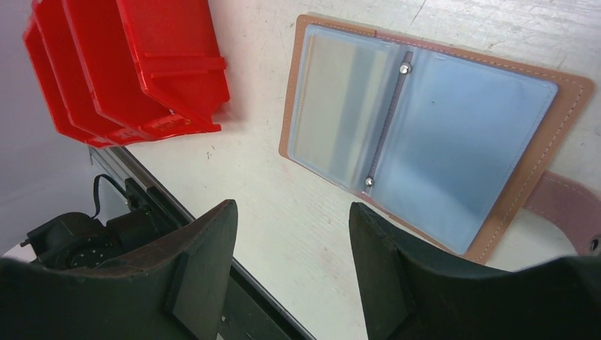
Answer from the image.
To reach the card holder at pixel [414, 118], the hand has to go right.
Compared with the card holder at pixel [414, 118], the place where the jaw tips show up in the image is lower.
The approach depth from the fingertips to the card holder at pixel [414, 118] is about 1.9 in.
